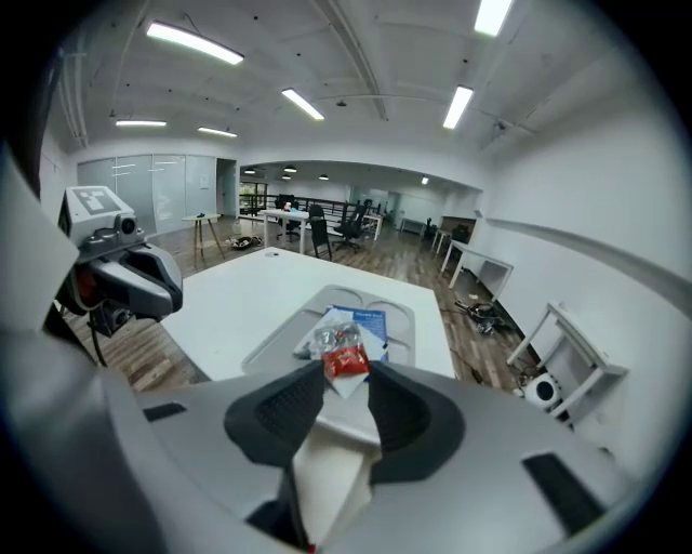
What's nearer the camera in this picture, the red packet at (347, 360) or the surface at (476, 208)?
The red packet at (347, 360), I think.
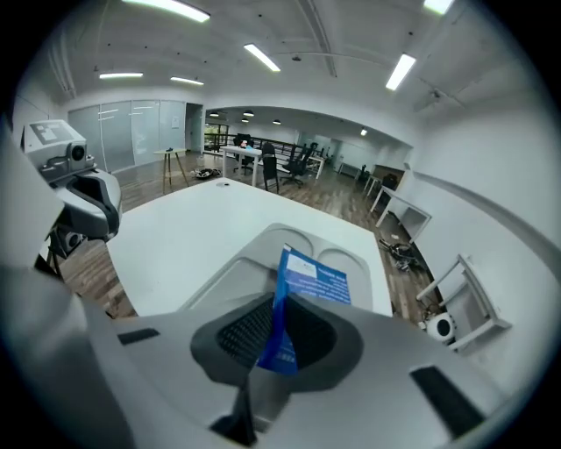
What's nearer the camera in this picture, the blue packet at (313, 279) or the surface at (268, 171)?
The blue packet at (313, 279), I think.
